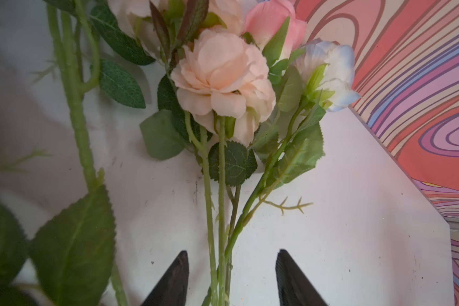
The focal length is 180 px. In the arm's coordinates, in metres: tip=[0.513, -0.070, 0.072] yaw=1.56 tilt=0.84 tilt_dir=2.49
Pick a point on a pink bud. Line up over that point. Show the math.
Pink bud: at (275, 30)
Spot straight below the gripper: (194, 239)
Error right in the image ≈ 0.049 m
Error up in the image ≈ 0.161 m
Image right, in the arm's axes = (cos(yaw), sin(yaw)) = (cos(1.56), sin(1.56)) = (0.011, 1.000)
Image up, in the arm's axes = (-sin(yaw), cos(yaw)) = (-1.000, 0.011)
Move = error right × image right + error up × image up = 0.049 × (0.011, 1.000) + 0.161 × (-1.000, 0.011) = (-0.160, 0.051) m
New position = tip + move = (0.513, -0.070) + (-0.160, 0.051) = (0.353, -0.019) m
Distance to move = √((-0.160)² + 0.051²) = 0.168 m
Already lined up (within 0.02 m)? 0.168 ≥ 0.02, so no
